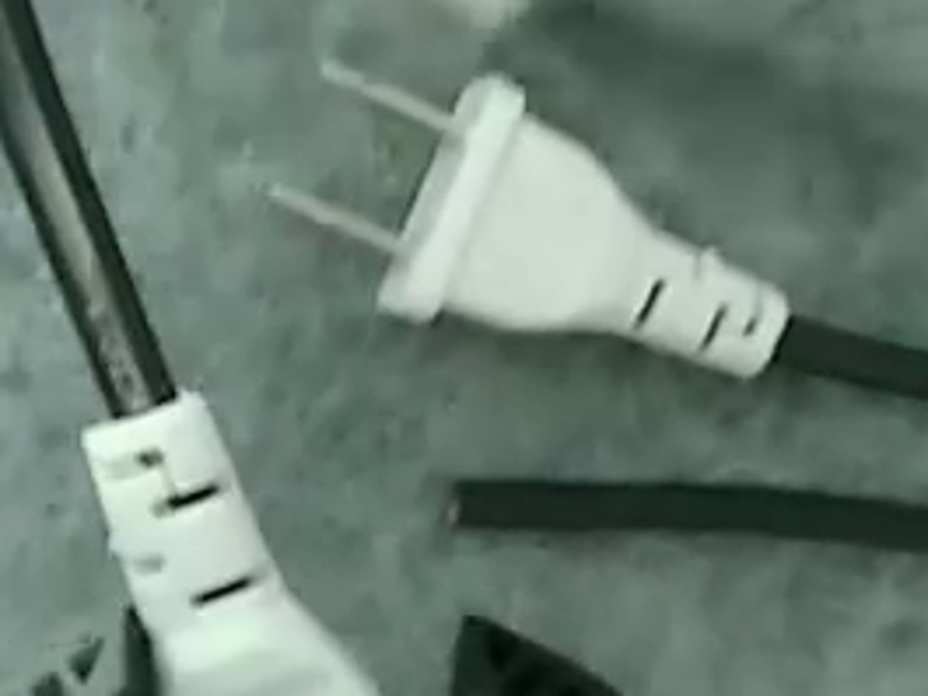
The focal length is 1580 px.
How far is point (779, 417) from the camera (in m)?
0.173
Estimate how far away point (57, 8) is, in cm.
15.3
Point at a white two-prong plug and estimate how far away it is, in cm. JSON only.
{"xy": [523, 243], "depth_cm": 15.2}
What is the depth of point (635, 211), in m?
0.157
